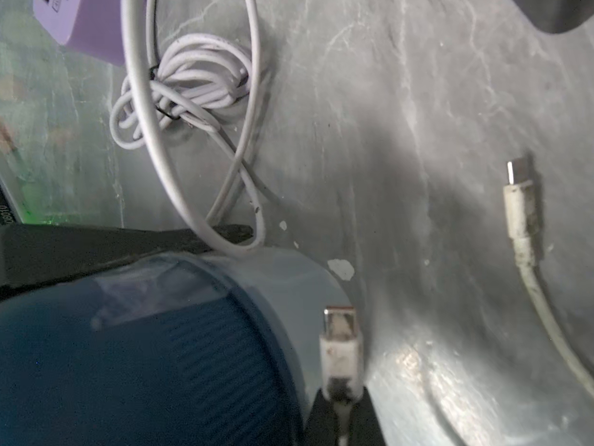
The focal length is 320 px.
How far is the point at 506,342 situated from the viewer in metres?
0.108

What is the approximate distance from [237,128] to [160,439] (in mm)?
131

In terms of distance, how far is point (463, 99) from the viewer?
0.367 ft

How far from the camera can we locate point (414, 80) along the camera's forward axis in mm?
121

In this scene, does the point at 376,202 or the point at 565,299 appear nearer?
the point at 565,299

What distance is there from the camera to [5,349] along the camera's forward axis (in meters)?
0.077

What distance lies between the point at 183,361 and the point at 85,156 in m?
0.222

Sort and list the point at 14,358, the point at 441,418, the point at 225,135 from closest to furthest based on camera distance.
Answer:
the point at 14,358 → the point at 441,418 → the point at 225,135

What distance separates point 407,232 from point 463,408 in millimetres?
66

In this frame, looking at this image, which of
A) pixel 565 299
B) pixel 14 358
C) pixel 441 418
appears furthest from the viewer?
pixel 441 418

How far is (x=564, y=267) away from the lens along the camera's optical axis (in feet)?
0.319

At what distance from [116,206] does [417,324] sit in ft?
0.684

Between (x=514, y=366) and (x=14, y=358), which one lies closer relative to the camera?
(x=14, y=358)

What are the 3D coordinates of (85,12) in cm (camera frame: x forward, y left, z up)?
(19.4, 11.7, 11.0)

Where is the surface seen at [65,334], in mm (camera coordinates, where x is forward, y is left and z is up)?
(82, 54, -24)

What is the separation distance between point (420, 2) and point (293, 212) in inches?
3.79

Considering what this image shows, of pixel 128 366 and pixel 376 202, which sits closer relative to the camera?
pixel 128 366

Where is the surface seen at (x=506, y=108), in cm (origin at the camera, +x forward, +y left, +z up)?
(10.5, -7.4, 3.7)

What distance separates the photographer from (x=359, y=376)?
82 millimetres

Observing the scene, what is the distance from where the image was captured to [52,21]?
20.6 cm

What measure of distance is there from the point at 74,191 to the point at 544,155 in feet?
0.982

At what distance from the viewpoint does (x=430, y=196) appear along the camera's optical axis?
4.72 inches

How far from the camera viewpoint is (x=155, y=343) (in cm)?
8.6
